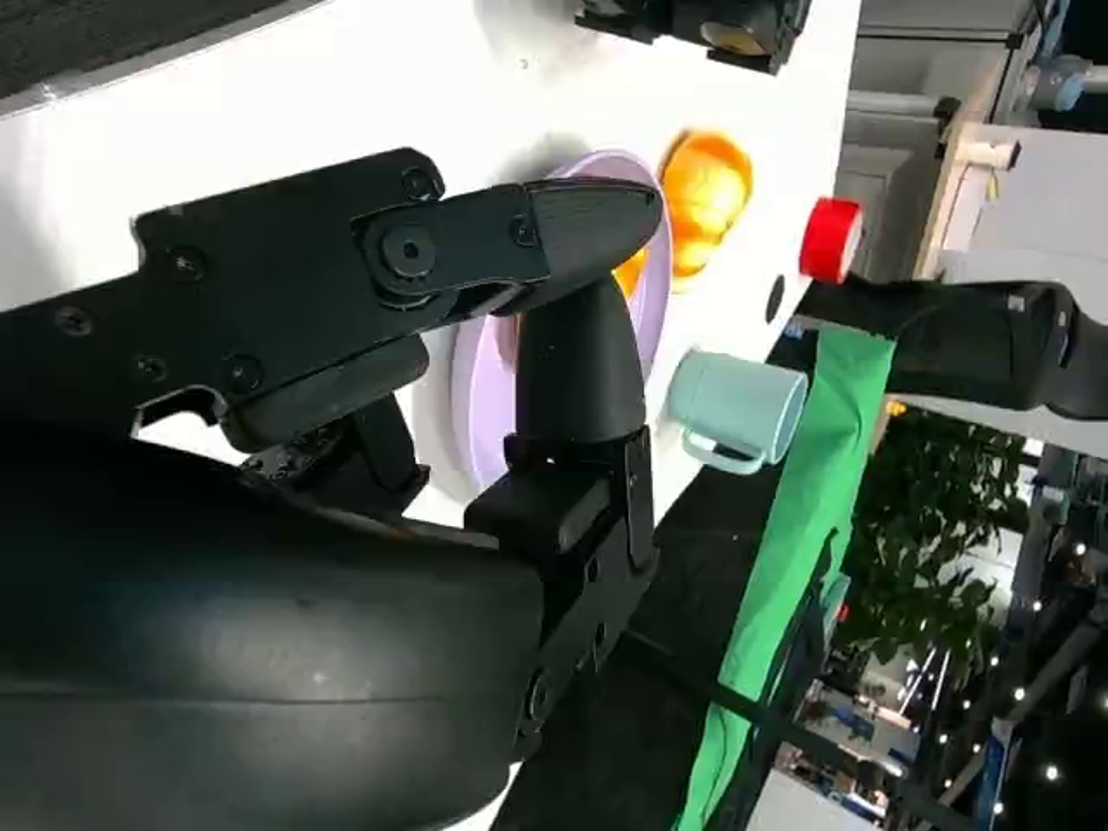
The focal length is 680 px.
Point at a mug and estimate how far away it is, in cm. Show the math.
Position in the image: (740, 405)
Edge pixels: (668, 400), (795, 428)
Size in pixels = sqrt((795 - 668)^2 + (428 - 400)^2) = 130 px
Real size ≈ 10.9 cm
Distance = focal length * real size / size in pixels = 680 * 10.9 / 130 = 57.0 cm
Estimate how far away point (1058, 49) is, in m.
1.834
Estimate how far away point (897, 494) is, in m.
4.038
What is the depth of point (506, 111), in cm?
29.1
